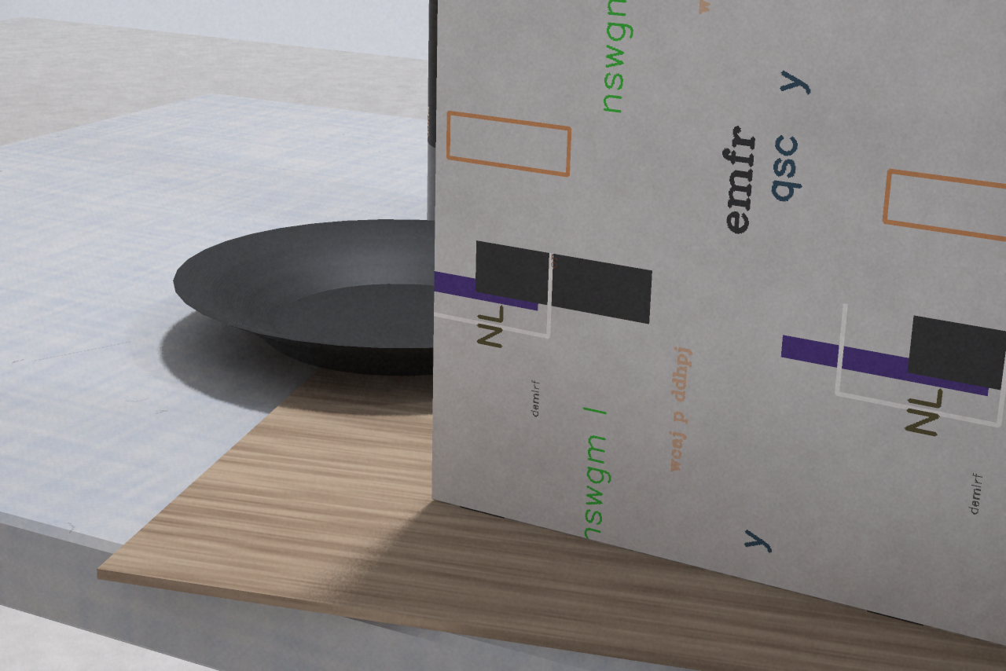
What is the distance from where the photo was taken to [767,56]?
35.3 cm

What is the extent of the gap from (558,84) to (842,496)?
0.372ft

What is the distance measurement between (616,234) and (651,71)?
1.53 inches

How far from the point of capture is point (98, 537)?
410 mm

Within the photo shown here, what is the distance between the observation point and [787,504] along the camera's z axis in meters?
0.379

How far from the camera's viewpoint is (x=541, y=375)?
40.3cm

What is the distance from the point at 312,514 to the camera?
0.420m

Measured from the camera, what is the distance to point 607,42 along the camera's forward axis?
37.0cm

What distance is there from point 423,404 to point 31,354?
0.446 feet

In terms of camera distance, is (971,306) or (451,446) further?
(451,446)

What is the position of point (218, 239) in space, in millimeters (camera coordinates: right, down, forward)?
(-116, -39, 675)

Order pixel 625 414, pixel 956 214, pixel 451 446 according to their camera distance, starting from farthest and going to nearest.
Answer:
pixel 451 446 > pixel 625 414 > pixel 956 214

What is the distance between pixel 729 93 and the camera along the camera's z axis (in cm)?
35.9

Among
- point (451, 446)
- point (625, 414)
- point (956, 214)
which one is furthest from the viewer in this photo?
point (451, 446)

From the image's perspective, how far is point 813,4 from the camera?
13.59 inches

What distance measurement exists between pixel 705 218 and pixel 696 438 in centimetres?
5.3

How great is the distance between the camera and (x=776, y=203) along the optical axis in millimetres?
361

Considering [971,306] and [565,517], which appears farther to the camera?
[565,517]

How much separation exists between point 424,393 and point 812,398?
6.47 inches

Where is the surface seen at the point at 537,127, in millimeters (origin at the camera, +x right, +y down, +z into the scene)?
(8, -48, 385)

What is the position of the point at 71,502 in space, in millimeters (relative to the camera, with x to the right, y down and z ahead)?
(-112, 43, 430)

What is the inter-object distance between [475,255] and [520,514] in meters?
0.067
